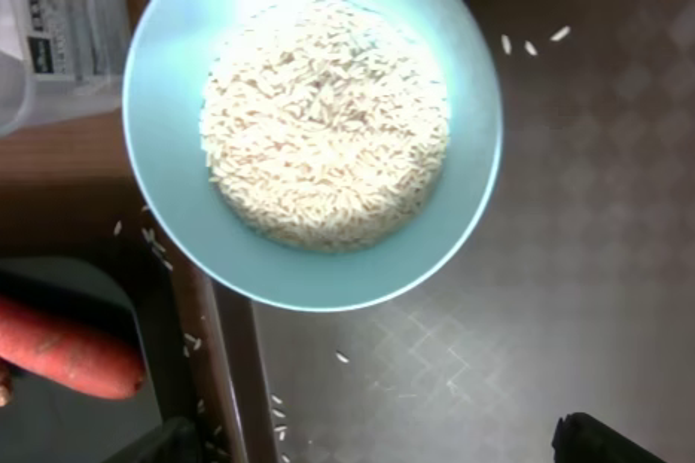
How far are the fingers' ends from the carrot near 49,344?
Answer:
19 centimeters
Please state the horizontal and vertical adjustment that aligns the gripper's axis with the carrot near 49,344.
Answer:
15 centimeters to the left and 5 centimeters down
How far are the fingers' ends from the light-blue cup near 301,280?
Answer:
10 centimeters
